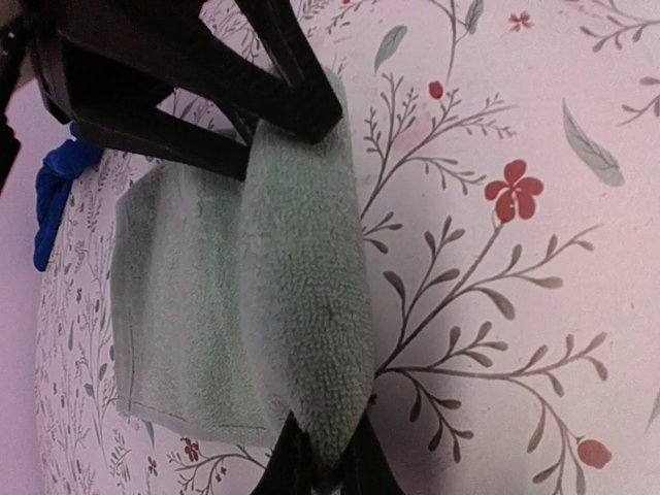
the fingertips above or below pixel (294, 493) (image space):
above
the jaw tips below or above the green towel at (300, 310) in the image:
below
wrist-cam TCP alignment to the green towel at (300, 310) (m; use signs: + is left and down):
0.01, -0.04
